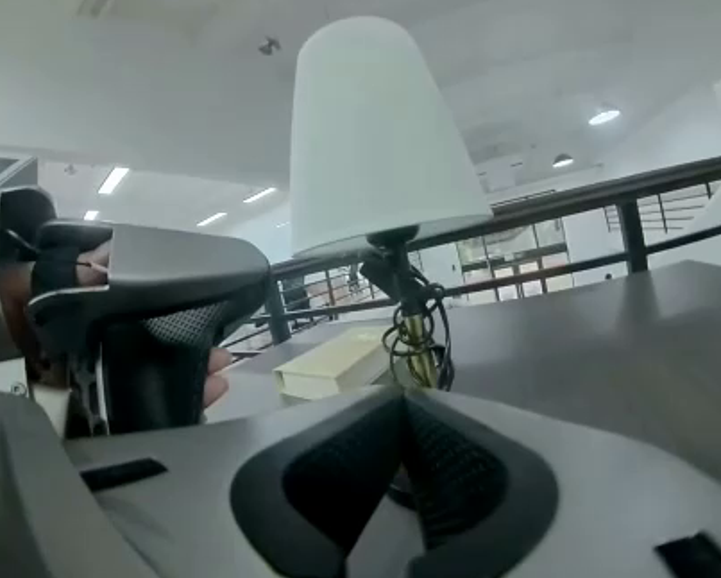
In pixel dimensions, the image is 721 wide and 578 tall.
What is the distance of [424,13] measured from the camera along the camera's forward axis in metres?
1.894

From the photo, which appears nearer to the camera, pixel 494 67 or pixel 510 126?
pixel 494 67

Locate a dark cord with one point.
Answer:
(417, 348)

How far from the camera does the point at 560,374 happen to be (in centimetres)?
28.7

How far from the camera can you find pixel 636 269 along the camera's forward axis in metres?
0.545

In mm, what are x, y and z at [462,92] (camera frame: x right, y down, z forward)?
(1458, -2938, 3183)

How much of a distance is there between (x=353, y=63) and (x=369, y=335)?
0.475m

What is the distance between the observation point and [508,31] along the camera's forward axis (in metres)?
2.016

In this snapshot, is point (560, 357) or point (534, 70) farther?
point (534, 70)

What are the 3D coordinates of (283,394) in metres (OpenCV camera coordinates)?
(-0.136, 0.185, 0.471)

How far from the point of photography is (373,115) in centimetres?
14.6

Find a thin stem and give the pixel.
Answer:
[408, 301]

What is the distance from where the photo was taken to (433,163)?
0.468 feet

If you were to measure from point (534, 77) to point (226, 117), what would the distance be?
4186mm

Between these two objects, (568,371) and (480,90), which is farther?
(480,90)

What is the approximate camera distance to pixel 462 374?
385 millimetres

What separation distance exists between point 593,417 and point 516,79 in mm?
4593

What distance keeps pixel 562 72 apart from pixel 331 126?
4.790 meters

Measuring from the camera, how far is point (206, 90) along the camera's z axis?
6.820 ft
